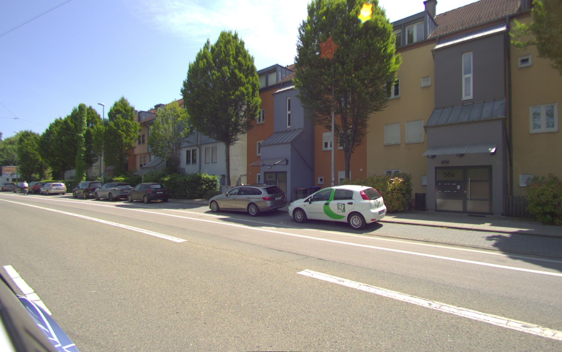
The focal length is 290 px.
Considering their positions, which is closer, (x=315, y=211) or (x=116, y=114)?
(x=315, y=211)

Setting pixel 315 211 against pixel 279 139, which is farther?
pixel 279 139

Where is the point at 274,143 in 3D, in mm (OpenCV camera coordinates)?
(-177, -2128, 20543)

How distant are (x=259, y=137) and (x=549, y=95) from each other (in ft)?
59.7

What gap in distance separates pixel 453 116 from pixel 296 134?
9.64 meters

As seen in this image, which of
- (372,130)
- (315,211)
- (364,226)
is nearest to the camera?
(364,226)

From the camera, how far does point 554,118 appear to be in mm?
13134

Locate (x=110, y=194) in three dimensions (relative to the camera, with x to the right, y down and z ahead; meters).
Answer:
(-14.13, 1.60, 24.80)

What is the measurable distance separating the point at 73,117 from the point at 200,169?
79.7 feet

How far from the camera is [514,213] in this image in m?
11.6

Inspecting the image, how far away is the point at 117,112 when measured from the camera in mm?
34020

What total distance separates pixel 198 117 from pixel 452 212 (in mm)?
16763

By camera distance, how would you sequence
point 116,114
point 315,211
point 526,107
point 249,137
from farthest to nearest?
point 116,114 → point 249,137 → point 526,107 → point 315,211

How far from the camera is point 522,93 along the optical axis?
533 inches

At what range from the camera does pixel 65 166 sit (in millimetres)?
44919

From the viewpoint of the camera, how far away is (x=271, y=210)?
13668 mm

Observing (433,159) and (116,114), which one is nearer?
(433,159)

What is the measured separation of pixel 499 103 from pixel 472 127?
6.20 ft

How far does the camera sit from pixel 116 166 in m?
34.4

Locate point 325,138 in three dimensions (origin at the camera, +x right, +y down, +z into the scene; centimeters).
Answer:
(347, -251, 2070)

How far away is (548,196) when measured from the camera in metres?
9.79

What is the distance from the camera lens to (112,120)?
111ft

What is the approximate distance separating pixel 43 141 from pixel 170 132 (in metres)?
27.9
